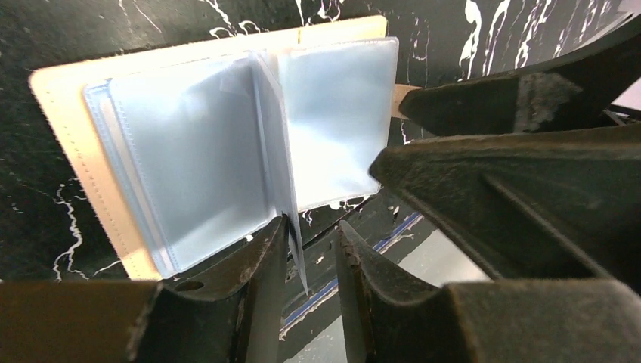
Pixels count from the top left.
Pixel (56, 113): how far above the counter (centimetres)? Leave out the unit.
0.0
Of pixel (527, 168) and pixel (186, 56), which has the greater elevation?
pixel (527, 168)
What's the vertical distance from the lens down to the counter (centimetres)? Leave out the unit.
13.5
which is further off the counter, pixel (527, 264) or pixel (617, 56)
pixel (527, 264)
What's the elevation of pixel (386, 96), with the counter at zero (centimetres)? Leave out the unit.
1.8
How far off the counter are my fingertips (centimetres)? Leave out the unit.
3.9
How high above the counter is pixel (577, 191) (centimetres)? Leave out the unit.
11.6
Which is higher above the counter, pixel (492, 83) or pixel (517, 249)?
pixel (517, 249)
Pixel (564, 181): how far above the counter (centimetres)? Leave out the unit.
11.2
